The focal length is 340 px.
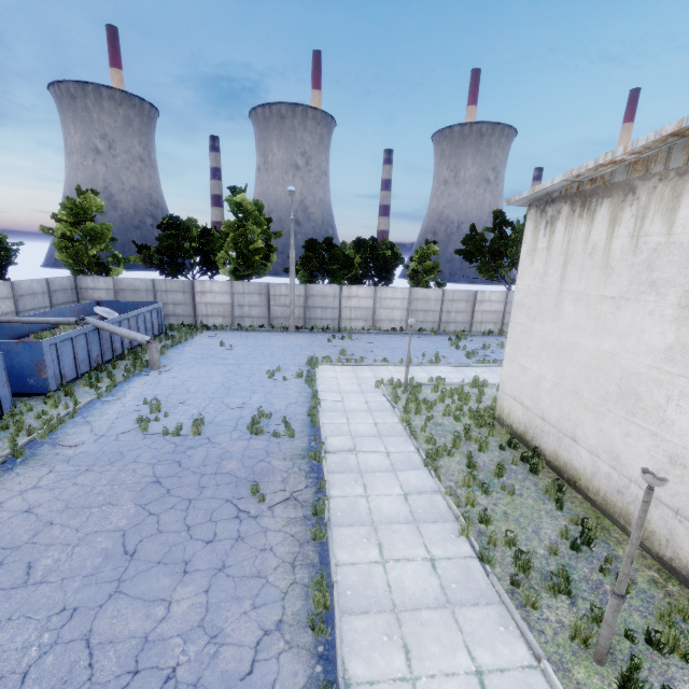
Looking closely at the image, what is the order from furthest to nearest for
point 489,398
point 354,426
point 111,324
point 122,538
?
1. point 111,324
2. point 489,398
3. point 354,426
4. point 122,538

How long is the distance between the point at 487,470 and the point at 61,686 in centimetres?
984

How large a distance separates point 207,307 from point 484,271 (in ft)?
83.8

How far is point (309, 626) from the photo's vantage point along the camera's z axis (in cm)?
561

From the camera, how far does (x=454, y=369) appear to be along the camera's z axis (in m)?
19.7

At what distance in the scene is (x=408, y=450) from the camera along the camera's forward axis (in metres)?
11.1

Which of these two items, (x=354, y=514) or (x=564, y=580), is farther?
(x=354, y=514)

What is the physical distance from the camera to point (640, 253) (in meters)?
7.75

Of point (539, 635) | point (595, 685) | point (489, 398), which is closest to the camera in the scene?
point (595, 685)

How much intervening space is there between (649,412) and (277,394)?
12.3 m

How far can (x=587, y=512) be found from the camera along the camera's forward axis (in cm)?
865

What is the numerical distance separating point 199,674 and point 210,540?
250 centimetres

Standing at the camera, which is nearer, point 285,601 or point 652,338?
point 285,601

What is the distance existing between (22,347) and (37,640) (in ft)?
38.6

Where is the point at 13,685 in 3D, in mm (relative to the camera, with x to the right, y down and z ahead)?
(-4587, 4721, 4773)

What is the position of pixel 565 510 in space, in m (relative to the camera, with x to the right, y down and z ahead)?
(5.58, 4.19, 8.69)

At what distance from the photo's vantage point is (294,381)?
1673 cm

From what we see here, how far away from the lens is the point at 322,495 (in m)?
8.84

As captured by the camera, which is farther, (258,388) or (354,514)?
(258,388)

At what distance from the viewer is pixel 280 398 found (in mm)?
14656

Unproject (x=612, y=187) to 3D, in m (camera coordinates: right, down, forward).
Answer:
(6.59, -3.86, 8.49)

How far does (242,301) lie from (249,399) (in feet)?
49.5

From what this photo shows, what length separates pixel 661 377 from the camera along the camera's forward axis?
23.8 ft
